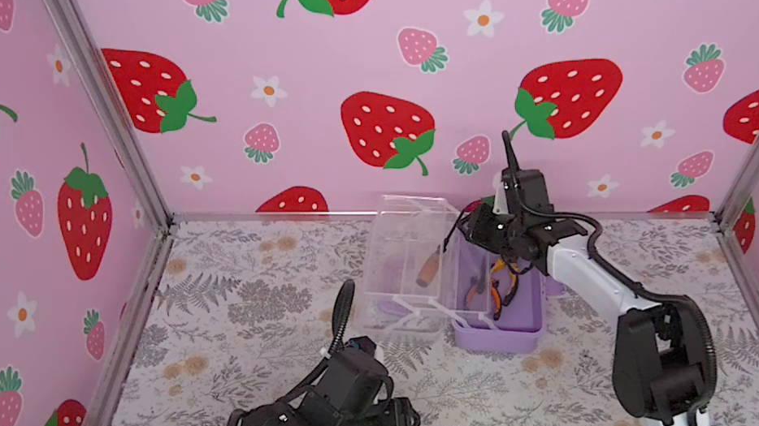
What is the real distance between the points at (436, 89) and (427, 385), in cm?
51.8
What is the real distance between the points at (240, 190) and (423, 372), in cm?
54.8
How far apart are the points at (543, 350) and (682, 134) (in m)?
0.497
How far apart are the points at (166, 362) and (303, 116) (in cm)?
50.4
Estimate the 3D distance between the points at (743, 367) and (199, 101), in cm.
106.7
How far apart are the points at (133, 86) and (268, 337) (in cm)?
49.8
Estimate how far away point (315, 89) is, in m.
1.058
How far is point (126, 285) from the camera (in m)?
1.175
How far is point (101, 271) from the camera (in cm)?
105.0
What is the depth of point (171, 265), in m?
1.169
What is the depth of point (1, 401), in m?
0.796
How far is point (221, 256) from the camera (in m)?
1.181
